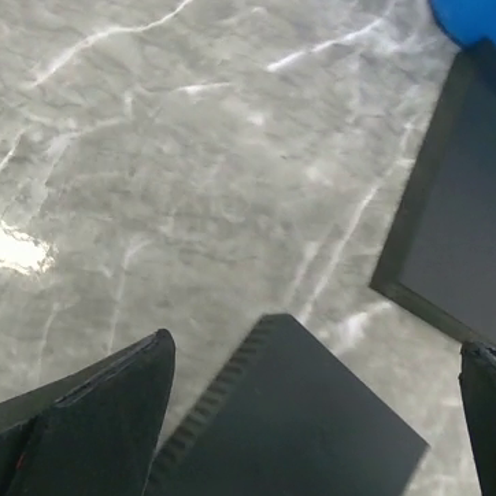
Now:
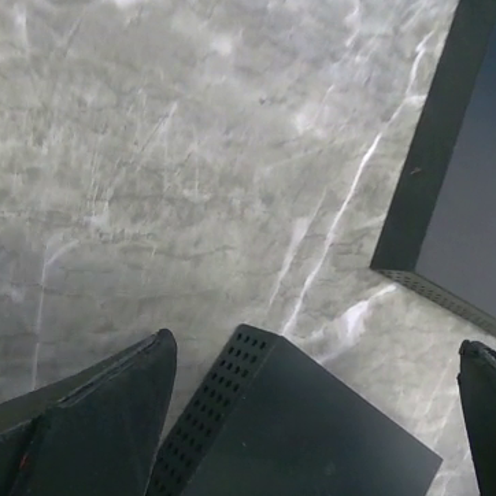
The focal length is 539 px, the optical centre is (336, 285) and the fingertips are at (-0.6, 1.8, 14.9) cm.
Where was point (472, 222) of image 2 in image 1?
[449, 251]
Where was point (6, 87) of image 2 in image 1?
[115, 139]
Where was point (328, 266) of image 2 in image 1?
[333, 281]
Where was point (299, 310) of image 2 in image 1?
[309, 312]
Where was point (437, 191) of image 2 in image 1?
[418, 225]
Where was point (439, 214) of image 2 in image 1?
[419, 241]
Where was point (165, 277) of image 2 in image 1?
[208, 273]
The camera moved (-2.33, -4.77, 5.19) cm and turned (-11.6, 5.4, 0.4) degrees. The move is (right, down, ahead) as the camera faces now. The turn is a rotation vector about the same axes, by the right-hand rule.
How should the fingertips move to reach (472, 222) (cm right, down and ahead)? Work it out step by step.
Same point in image 1: (449, 251)
Lens distortion: small
Without the rotation = (449, 251) rotated by (11.6, -5.4, -0.4) degrees = (399, 139)
Parallax in y = 139 - 222 = -83 px
Pixels from centre = 139 - 285 = -146 px
Depth = (focal length · move down - pixels from centre · move ahead) / parallax = (539 · (-4.77) - (-146) · 5.19) / (-83) = (-2571.03 - (-757.74)) / (-83) = -1813.29 / (-83) = 21.8 cm
Right of the camera = (x - centre x) · depth / focal length = (472 - 336) · 21.8 / 539 = 5.5 cm
Down from the camera = (y - centre y) · depth / focal length = (222 - 285) · 21.8 / 539 = -2.5 cm
From the fingertips = (right, down, depth) - fingertips = (5.5, -2.5, 21.8) - (-0.6, 1.8, 14.9) = (6.1, -4.3, 6.9) cm
Between the fingers? no
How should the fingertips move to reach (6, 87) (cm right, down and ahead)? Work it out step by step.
Same point in image 1: (115, 139)
Lens distortion: small
Without the rotation = (115, 139) rotated by (11.6, -5.4, -0.4) degrees = (30, 5)
Parallax in y = 5 - 87 = -82 px
Pixels from centre = 5 - 285 = -280 px
Depth = (focal length · move down - pixels from centre · move ahead) / parallax = (539 · (-4.77) - (-280) · 5.19) / (-82) = (-2571.03 - (-1453.2)) / (-82) = -1117.83 / (-82) = 13.6 cm
Right of the camera = (x - centre x) · depth / focal length = (6 - 336) · 13.6 / 539 = -8.3 cm
Down from the camera = (y - centre y) · depth / focal length = (87 - 285) · 13.6 / 539 = -5.0 cm
From the fingertips = (right, down, depth) - fingertips = (-8.3, -5.0, 13.6) - (-0.6, 1.8, 14.9) = (-7.7, -6.8, -1.3) cm
Between the fingers? no
